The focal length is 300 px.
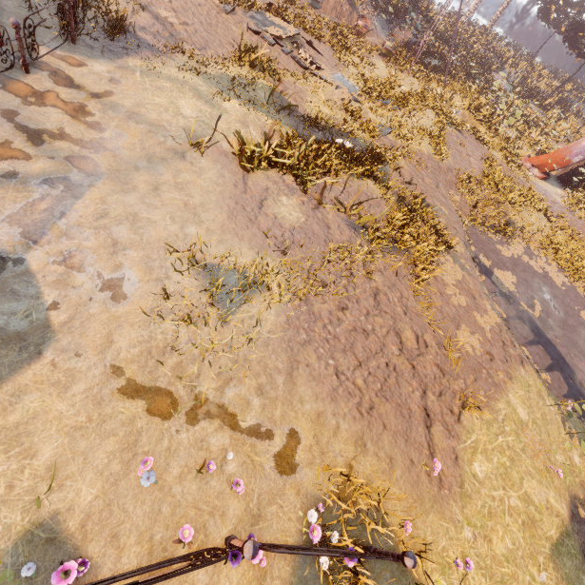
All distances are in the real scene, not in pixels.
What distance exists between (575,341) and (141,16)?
18560mm

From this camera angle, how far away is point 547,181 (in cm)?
2167

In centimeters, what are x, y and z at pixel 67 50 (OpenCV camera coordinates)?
(-550, -590, 741)

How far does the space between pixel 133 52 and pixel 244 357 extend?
8.98m

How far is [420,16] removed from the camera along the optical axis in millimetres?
30816

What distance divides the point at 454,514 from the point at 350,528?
84.1 inches

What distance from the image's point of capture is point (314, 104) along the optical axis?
37.6 feet

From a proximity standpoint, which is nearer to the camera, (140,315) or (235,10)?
(140,315)

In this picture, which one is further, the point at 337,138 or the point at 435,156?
the point at 435,156

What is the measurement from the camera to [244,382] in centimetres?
490

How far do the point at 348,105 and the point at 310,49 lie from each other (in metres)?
5.28

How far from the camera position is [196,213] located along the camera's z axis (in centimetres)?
633

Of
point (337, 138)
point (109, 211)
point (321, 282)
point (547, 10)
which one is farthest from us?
point (547, 10)

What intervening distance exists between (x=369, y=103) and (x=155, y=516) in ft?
55.0

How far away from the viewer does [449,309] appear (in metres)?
8.17

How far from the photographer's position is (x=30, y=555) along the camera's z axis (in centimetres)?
309

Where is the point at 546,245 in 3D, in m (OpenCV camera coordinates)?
(12.52, -2.31, 14.87)

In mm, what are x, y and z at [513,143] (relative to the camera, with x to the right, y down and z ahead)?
(13970, -9466, 19045)

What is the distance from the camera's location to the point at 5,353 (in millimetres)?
3864

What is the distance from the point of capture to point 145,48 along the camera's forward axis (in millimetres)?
8470

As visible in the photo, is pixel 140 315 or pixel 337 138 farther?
pixel 337 138

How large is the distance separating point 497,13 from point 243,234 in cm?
6908

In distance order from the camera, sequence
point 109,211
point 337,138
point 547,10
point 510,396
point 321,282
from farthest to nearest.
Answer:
point 547,10 → point 337,138 → point 510,396 → point 321,282 → point 109,211
